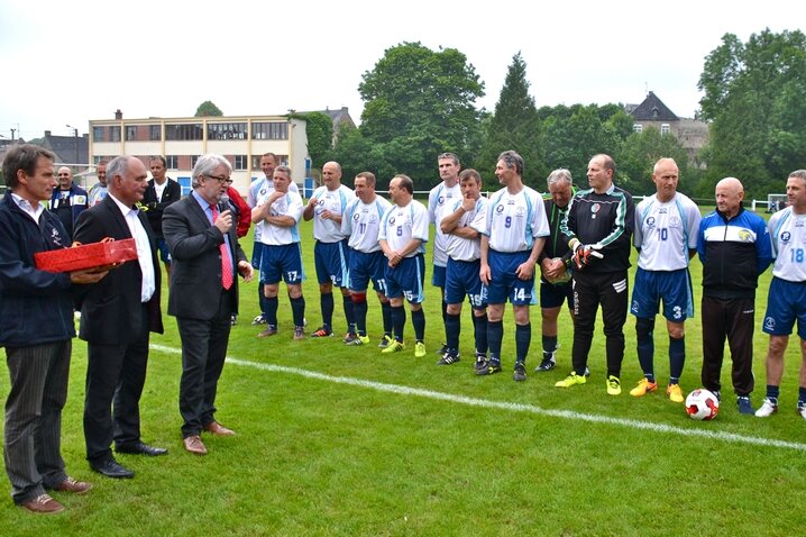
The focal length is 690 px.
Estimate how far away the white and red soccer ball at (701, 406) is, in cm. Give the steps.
Endpoints: (684, 403), (719, 403)
Real size ≈ 31.3 cm
Apparent size = 719 - 684 = 35 px
Depth = focal length · real size / apparent size = 690 · 31.3 / 35 = 617.1 cm
